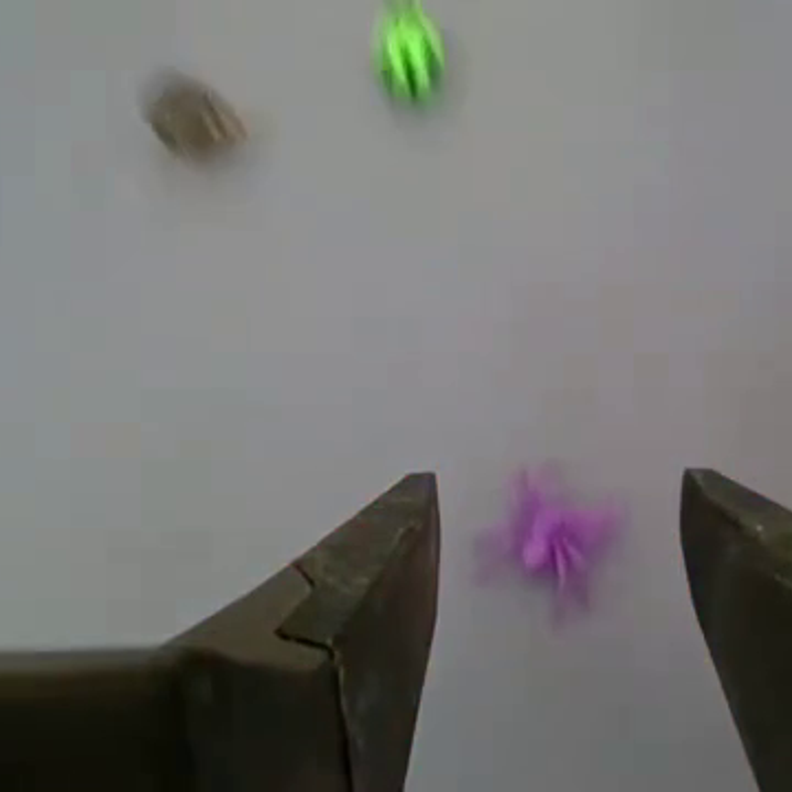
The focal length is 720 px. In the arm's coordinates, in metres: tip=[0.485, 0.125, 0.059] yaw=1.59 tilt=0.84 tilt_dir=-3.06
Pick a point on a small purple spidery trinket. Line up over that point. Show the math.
Small purple spidery trinket: at (551, 535)
Going straight down, the gripper lands at: (549, 594)
Gap right in the picture: about 0.000 m
Gap up in the picture: about 0.012 m
Picture right, in the arm's axes = (cos(yaw), sin(yaw)) = (cos(1.59), sin(1.59)) = (-0.019, 1.000)
Picture up, in the arm's axes = (-sin(yaw), cos(yaw)) = (-1.000, -0.019)
Move = gap right * picture right + gap up * picture up = 0.000 * (-0.019, 1.000) + 0.012 * (-1.000, -0.019) = (-0.012, 0.000) m
Goal = tip + move = (0.485, 0.125) + (-0.012, 0.000) = (0.473, 0.125) m
Length of the move = sqrt((-0.012)^2 + 0.000^2) = 0.012 m
Already lined up (within 0.02 m)? 0.012 < 0.02, so yes
